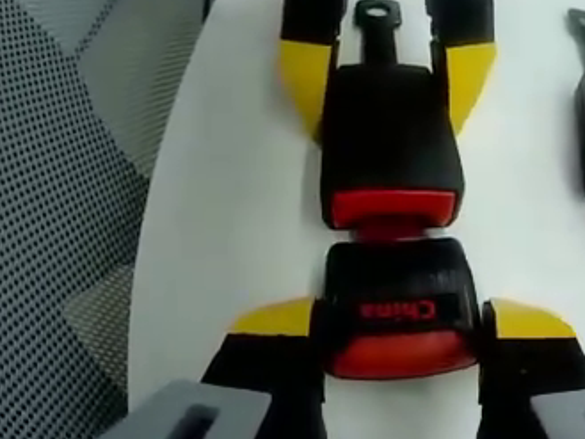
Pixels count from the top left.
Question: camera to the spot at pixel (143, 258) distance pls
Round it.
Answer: 6 inches.

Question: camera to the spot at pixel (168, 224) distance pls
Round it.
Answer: 7 inches.

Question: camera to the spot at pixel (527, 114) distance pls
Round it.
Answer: 6 inches.

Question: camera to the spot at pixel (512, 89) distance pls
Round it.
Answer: 7 inches.

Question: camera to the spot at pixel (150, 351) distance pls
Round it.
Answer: 6 inches.

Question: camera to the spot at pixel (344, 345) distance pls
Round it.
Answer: 4 inches.

